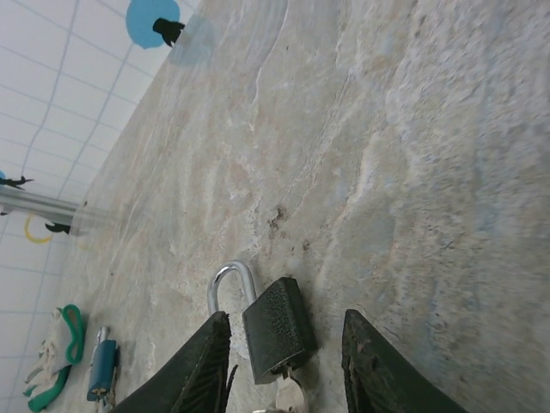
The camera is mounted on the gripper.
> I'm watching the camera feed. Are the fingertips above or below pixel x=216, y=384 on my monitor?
Above.
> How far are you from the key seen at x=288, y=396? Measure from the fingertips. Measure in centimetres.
3.6 cm.
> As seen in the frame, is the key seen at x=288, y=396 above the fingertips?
No.
